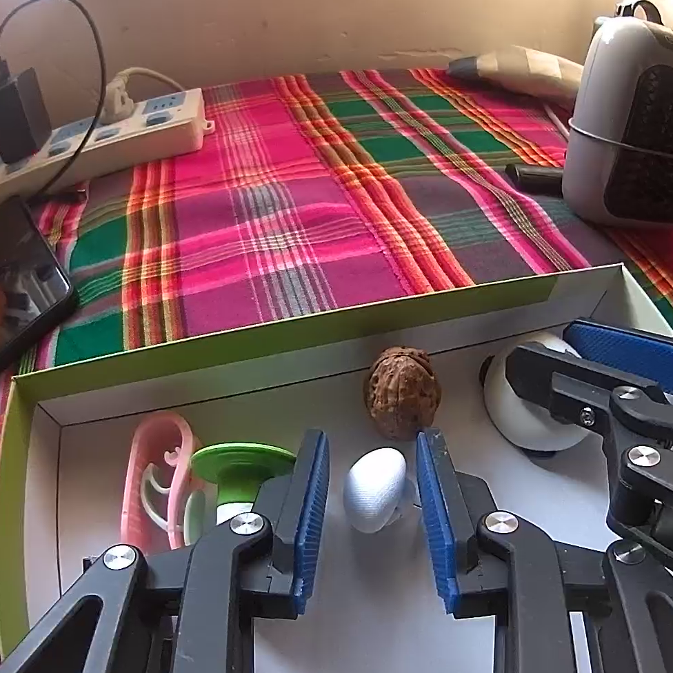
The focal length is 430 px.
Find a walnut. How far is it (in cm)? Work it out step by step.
Pixel: (400, 386)
Endpoints: (402, 347), (402, 439)
Size in the image = 439 - 347 = 92 px
Actual size ≈ 2.8 cm
Depth = focal length × actual size / size in the image = 430 × 2.8 / 92 = 13.1 cm
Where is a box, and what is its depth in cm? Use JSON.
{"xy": [373, 672], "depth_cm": 9.5}
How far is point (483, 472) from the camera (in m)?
0.137
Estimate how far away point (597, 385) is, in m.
0.110
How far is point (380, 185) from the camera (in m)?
0.238
